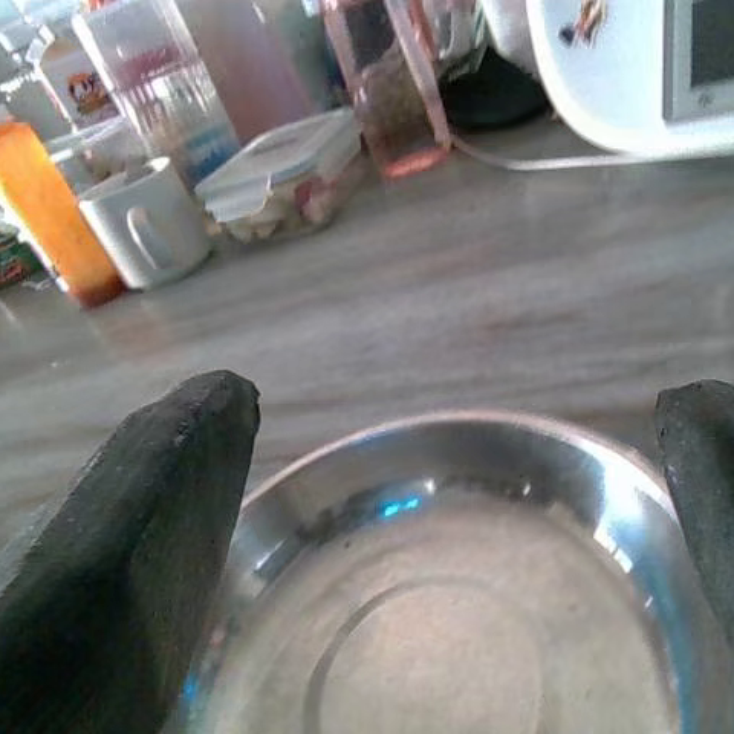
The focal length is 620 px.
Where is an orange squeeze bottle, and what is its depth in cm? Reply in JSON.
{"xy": [38, 199], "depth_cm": 49.8}
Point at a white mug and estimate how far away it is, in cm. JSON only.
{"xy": [153, 227], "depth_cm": 49.5}
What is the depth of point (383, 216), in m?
0.480
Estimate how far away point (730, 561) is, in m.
0.078
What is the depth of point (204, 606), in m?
0.080
